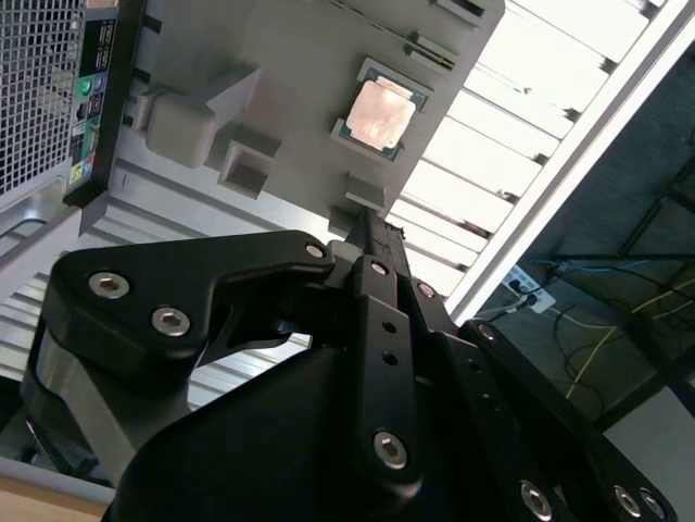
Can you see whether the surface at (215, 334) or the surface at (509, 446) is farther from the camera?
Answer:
surface at (215, 334)
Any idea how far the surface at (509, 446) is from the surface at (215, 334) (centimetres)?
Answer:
6.3
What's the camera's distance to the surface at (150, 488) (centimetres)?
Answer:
5.0
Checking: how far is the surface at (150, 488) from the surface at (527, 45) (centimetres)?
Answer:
35.7
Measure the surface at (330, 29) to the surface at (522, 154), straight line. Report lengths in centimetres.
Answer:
18.3
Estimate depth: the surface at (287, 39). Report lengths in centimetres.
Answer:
31.1
